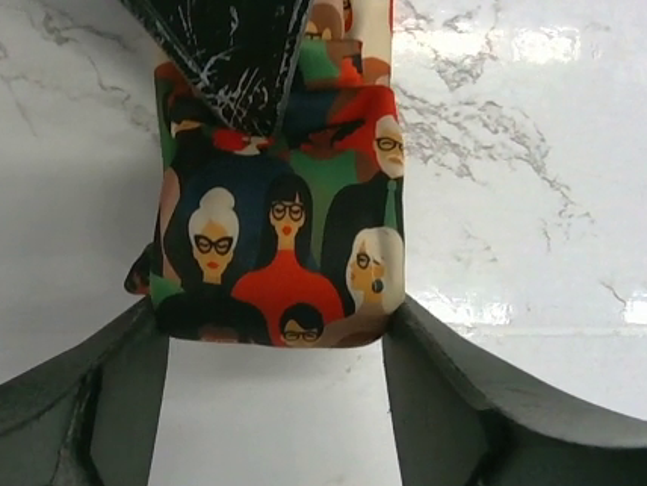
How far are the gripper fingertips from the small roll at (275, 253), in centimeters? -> 2.8
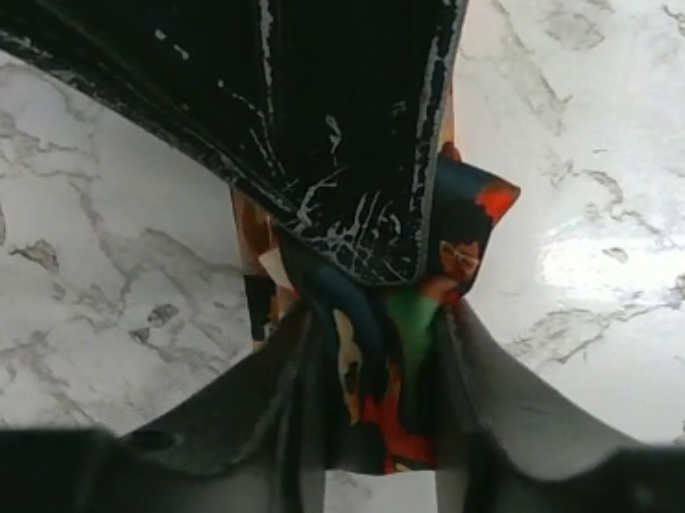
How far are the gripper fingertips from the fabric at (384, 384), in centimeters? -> 2.6
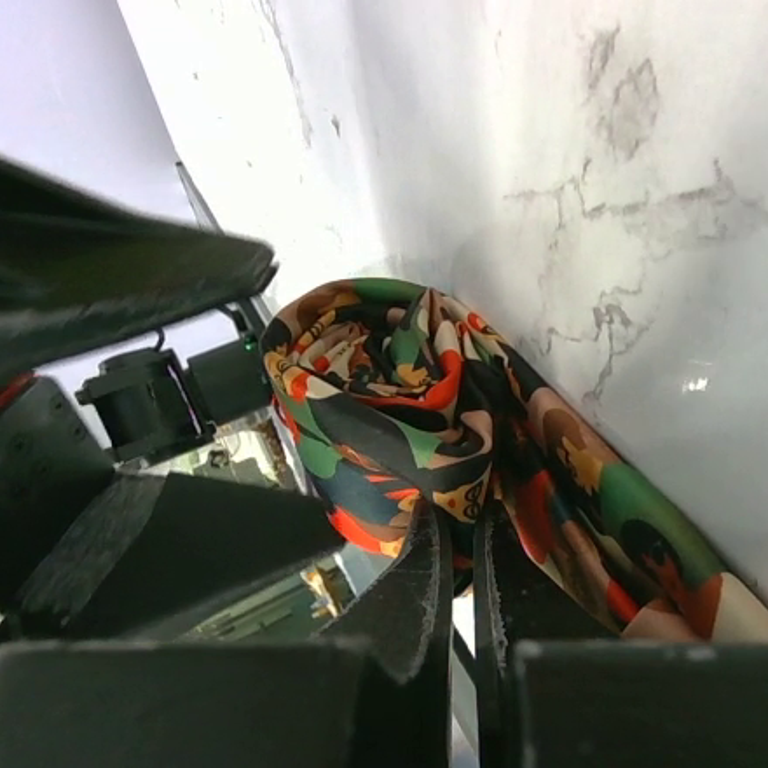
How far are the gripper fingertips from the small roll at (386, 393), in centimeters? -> 3.5
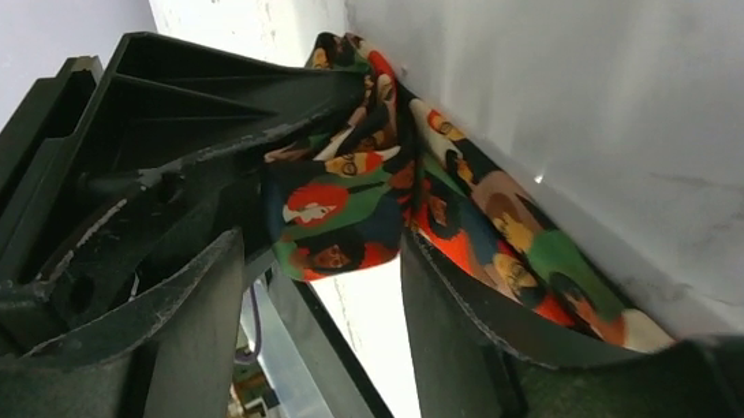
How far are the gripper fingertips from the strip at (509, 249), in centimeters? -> 5.0
